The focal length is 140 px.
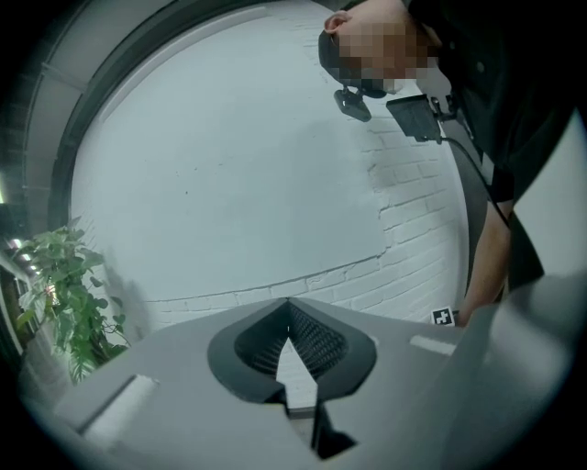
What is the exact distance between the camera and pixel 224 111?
0.365 m

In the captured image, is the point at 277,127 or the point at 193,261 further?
the point at 193,261

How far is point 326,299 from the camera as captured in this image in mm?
421

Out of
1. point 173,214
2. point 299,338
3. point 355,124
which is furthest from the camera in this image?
point 173,214

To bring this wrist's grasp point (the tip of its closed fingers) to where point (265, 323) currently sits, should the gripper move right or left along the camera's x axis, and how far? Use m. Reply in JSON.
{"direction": "left", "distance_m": 0.026}

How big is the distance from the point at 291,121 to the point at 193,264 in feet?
1.916

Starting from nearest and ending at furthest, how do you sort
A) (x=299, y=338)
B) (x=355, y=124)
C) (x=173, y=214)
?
(x=299, y=338)
(x=355, y=124)
(x=173, y=214)

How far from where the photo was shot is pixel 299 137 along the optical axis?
14.61 inches

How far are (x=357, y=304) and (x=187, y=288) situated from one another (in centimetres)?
62.5

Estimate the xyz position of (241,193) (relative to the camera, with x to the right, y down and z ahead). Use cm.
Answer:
(-15.5, -12.2, 39.4)

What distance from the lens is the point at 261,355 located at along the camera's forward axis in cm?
7.1

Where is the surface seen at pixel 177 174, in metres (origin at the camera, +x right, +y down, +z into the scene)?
(-0.419, -0.214, 0.394)

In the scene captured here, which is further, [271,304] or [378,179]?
[378,179]

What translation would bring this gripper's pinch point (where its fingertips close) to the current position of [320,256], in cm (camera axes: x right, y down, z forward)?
(7.4, 1.5, 29.5)

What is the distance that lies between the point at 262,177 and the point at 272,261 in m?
0.252

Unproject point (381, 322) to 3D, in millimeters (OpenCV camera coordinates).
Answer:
(50, 51, 63)

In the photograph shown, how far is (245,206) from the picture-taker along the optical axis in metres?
0.398

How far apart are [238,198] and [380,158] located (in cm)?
46.8

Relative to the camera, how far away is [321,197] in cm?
38.8

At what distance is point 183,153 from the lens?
1.263 ft

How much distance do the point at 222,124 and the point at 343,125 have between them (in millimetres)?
404

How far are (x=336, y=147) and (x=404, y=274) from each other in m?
0.488

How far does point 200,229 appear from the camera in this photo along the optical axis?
1.346 feet

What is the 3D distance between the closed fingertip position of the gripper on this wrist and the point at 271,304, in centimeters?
2.8

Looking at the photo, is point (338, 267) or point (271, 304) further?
point (338, 267)

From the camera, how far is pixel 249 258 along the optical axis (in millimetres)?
414

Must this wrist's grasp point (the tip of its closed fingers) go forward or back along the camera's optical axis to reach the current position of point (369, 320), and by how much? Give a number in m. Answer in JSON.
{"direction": "back", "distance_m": 0.043}
